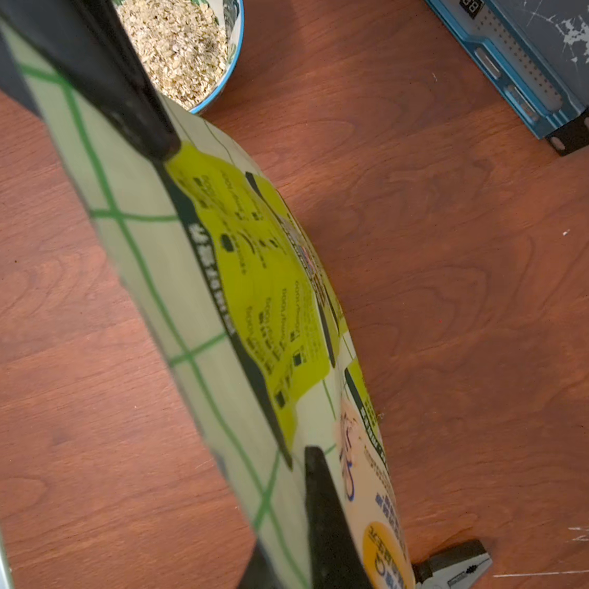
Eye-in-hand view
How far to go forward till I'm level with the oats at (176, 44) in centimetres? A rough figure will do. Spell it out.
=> twenty-two centimetres
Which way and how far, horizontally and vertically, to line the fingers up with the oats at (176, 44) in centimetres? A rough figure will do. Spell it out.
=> nine centimetres left; eleven centimetres up
